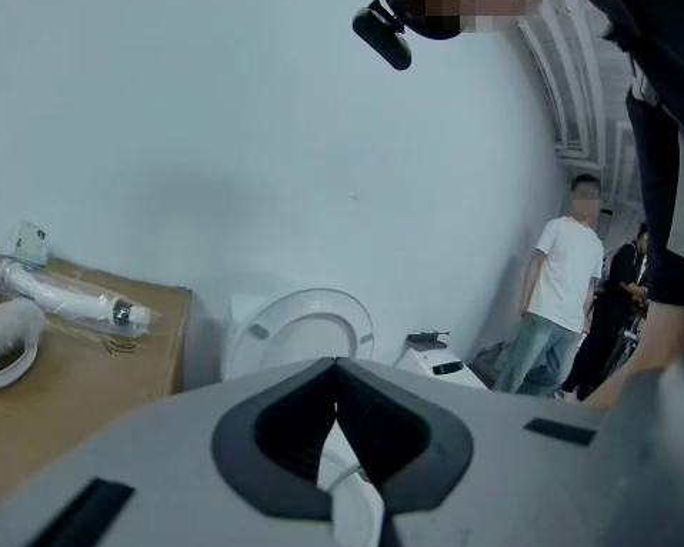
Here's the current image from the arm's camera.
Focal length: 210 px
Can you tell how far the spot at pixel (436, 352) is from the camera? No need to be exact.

41 inches

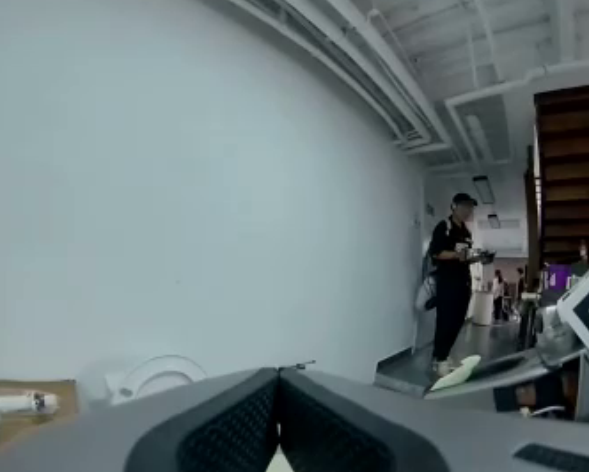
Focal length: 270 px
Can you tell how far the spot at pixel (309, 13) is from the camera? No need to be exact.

51 inches

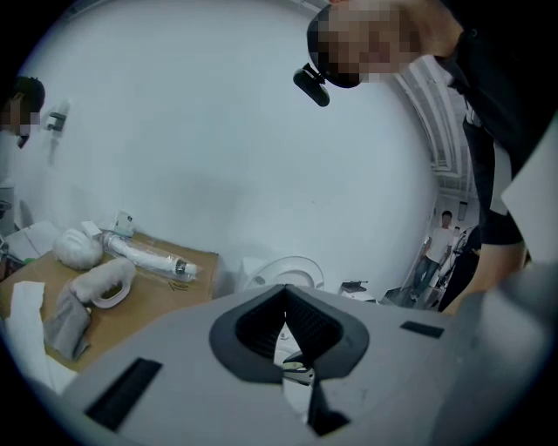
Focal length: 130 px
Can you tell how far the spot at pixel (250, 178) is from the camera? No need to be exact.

22 inches

